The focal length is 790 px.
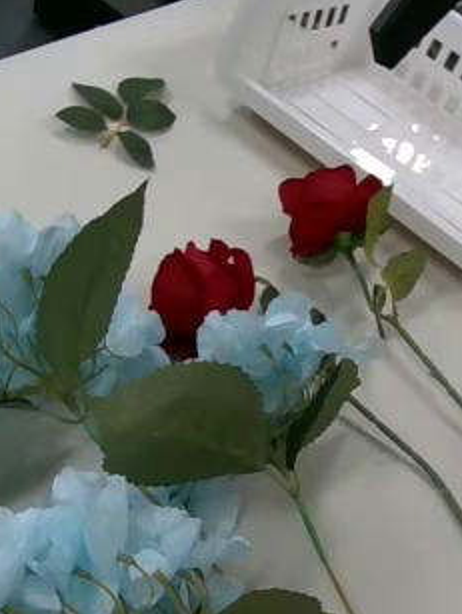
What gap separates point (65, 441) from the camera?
18.72 inches

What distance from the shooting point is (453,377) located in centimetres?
62.4

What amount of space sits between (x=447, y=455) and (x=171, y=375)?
0.265 meters

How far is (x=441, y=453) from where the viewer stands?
55.7cm

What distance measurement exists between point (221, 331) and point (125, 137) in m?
0.359

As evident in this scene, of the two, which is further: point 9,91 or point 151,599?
point 9,91

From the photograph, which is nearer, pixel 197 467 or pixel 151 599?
pixel 151 599

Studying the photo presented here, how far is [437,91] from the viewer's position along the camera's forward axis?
3.064 feet

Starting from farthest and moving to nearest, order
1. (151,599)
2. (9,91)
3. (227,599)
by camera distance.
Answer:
(9,91) > (227,599) > (151,599)

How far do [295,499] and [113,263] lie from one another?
0.585 feet

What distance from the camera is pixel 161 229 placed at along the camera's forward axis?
654 millimetres

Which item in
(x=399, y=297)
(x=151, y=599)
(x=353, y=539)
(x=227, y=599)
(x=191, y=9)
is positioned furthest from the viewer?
(x=191, y=9)

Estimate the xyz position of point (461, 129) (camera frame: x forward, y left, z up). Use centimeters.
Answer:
(92.5, -26.6, 20.4)

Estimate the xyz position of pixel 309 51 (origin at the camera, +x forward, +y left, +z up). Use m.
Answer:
(0.852, -0.082, 0.261)

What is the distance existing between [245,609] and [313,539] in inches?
4.72

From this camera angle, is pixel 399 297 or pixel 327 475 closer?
pixel 327 475

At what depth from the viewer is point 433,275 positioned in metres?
0.723

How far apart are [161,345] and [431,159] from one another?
0.451m

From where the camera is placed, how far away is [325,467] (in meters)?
0.516

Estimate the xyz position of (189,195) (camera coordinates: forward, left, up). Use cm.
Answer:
(70.1, 3.5, 9.4)

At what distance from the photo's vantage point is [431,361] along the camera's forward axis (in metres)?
0.632

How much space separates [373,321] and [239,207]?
158 mm

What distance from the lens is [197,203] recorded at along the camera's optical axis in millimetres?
694
